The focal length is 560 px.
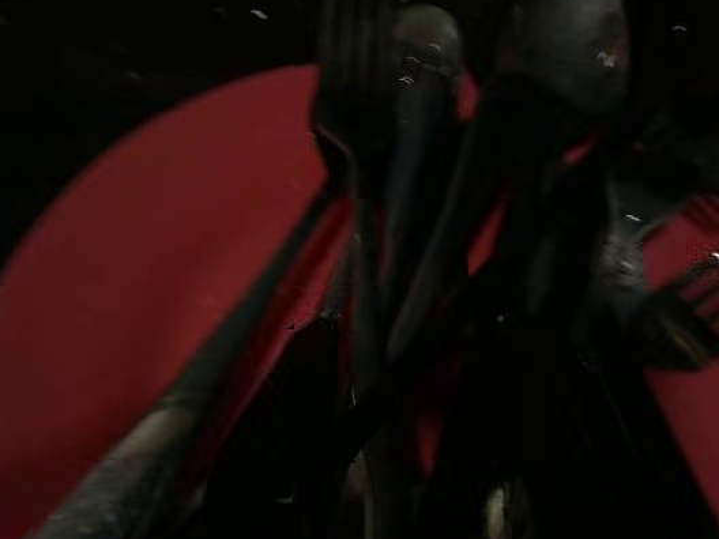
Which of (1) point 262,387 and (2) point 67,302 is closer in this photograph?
(1) point 262,387

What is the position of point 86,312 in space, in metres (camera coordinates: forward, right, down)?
(0.140, -0.066, 0.010)

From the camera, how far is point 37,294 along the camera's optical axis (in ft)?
0.450

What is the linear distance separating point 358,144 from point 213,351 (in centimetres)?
6.3

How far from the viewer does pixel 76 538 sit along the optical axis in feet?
0.294

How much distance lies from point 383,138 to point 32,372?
0.100 meters

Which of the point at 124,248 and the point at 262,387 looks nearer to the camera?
the point at 262,387

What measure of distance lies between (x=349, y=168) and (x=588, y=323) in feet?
0.227

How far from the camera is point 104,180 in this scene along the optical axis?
15.0 cm

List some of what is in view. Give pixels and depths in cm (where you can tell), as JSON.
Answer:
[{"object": "plate", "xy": [151, 279], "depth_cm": 14.9}, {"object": "fork", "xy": [708, 297]}]

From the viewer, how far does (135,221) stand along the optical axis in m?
0.151

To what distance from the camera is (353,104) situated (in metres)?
0.151

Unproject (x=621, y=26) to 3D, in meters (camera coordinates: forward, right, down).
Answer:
(0.159, 0.076, -0.071)

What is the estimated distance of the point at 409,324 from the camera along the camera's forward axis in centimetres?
12.0

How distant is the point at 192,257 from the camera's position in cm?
15.6

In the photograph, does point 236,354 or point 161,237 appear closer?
point 236,354

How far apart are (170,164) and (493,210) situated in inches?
3.46

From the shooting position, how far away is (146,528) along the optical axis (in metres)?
0.090
